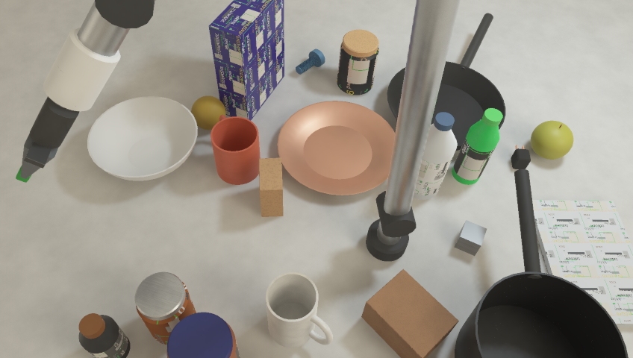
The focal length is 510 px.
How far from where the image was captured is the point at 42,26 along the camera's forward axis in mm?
1172

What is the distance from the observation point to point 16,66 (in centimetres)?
109.0

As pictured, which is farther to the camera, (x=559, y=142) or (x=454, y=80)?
(x=454, y=80)

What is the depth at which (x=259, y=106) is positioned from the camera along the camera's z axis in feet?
3.418

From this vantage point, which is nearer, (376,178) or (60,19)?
(376,178)

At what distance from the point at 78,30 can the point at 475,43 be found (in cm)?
85.4

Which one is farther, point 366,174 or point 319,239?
point 366,174

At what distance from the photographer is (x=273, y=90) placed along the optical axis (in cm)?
108.3

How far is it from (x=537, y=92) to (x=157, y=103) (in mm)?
808

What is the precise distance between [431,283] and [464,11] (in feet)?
2.511

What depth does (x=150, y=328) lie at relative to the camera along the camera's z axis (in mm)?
708

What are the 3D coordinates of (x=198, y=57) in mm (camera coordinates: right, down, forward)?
(-263, -273, 1135)

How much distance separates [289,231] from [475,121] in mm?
466

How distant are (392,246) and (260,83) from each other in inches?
16.39

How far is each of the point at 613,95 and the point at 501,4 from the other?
370 millimetres

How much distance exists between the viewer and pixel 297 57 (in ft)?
3.774

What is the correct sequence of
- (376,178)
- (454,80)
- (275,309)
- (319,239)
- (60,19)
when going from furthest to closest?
(60,19) > (454,80) > (376,178) > (319,239) > (275,309)

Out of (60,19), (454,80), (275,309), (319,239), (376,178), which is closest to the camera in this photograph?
(275,309)

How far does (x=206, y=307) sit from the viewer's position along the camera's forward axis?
79.6 cm

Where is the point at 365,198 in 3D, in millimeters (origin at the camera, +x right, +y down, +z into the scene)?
(90, 36, 931)

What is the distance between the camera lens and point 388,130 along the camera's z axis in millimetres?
1002

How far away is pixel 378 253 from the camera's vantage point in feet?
2.752

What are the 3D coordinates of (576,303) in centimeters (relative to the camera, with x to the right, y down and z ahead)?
(37.9, 18.1, 73.8)
